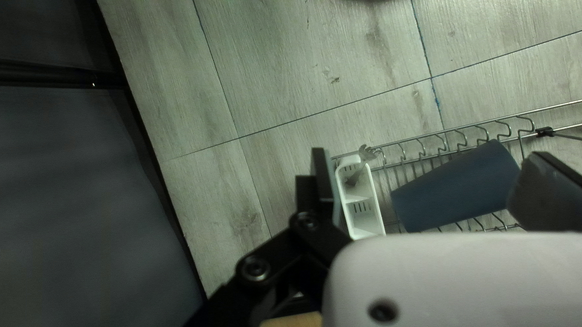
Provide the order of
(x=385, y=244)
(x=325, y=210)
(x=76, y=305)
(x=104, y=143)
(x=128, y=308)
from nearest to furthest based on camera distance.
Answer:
(x=385, y=244), (x=325, y=210), (x=76, y=305), (x=128, y=308), (x=104, y=143)

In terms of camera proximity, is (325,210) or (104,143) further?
(104,143)

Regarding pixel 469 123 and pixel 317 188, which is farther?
pixel 469 123

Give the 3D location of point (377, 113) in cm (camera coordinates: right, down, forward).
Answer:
(13.5, -7.6, 49.5)

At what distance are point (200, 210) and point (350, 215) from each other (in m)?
0.27

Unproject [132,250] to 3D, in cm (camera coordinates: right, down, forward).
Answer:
(-24.9, 13.9, 52.2)

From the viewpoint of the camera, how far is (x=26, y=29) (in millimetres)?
500

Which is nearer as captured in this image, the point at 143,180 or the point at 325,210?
the point at 325,210

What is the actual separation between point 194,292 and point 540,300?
614 mm

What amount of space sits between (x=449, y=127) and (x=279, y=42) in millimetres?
285

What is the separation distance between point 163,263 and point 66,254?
15.9cm

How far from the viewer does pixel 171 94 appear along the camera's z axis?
0.55m

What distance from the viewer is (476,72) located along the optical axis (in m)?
0.46

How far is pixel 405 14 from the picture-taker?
464mm

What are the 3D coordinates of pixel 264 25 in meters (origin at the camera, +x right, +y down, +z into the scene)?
(-0.036, -0.213, 0.504)

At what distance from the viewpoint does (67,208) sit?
45.7cm

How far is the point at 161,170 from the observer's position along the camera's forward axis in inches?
22.86

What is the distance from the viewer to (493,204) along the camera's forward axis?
0.40 metres

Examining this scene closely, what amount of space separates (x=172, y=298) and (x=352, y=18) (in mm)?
535

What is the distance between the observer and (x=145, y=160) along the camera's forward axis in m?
0.59

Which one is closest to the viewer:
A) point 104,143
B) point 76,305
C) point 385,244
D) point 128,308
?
point 385,244

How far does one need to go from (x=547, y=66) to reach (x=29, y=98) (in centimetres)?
71.9

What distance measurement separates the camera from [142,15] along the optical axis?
1.767 ft
